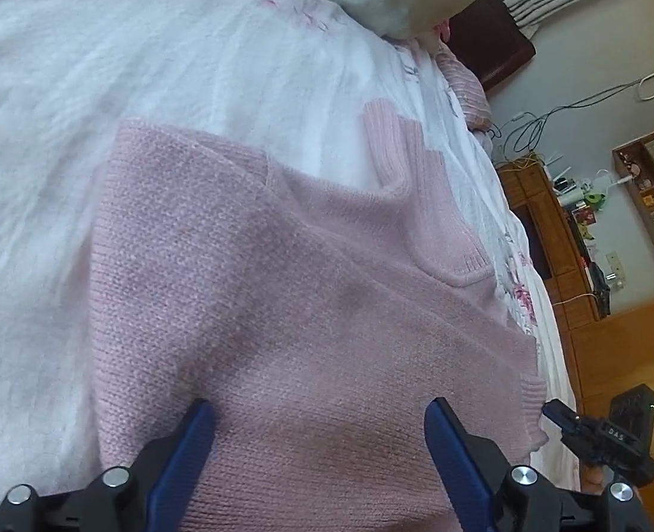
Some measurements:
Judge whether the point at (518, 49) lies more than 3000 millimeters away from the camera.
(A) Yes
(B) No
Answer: (B)
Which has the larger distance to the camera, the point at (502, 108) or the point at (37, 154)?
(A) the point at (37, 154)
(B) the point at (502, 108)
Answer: (B)
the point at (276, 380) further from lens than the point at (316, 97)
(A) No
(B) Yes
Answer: (A)
